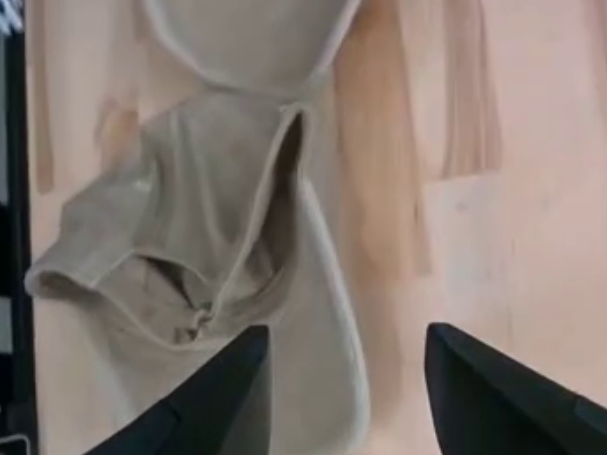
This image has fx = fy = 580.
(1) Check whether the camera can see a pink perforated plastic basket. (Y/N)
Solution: N.
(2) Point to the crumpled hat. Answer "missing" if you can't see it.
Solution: column 345, row 347
